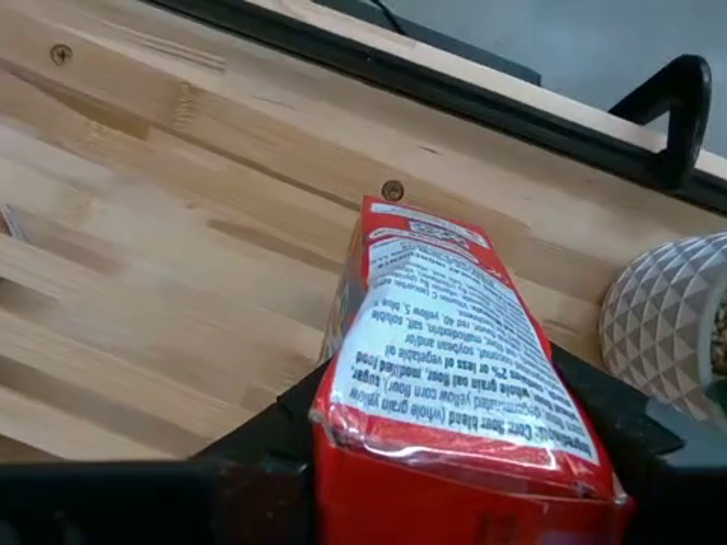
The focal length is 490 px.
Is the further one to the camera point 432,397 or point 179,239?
point 179,239

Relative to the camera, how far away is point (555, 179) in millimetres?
355

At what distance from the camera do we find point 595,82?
116.1 cm

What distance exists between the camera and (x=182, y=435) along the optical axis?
190 mm

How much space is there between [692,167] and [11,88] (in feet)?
1.249

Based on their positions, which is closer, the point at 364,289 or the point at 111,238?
the point at 364,289

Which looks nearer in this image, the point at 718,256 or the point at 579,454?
the point at 579,454

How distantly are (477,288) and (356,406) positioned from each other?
0.133 feet

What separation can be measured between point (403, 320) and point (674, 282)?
0.247 meters

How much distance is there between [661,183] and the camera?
336mm

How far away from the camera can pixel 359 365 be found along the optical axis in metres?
0.069

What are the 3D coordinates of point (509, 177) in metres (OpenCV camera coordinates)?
(0.109, -0.070, 0.357)

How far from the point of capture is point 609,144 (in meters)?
0.341

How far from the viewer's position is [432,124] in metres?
0.360

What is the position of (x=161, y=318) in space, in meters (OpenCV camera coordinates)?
(-0.075, 0.017, 0.190)

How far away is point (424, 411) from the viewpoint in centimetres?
6.3

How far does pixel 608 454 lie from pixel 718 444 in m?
0.014
